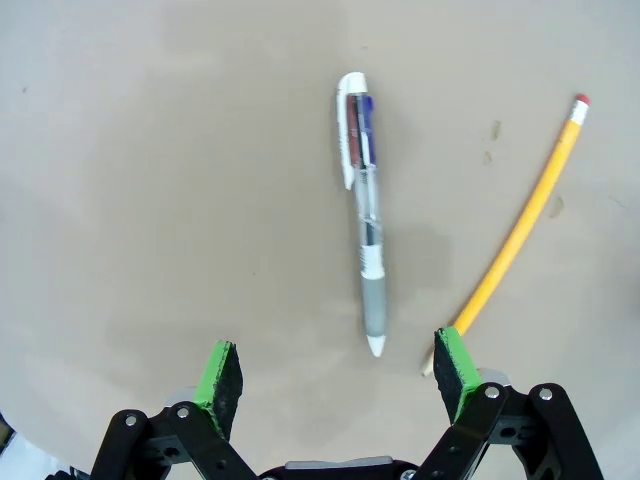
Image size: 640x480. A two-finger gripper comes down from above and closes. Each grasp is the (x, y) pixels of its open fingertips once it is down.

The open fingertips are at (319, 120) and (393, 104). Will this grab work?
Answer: No

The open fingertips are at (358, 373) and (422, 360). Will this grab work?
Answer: No

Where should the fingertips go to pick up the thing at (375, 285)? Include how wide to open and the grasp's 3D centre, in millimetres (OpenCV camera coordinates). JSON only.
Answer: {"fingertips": [[334, 236], [403, 227]], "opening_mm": 33, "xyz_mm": [24, -6, 169]}

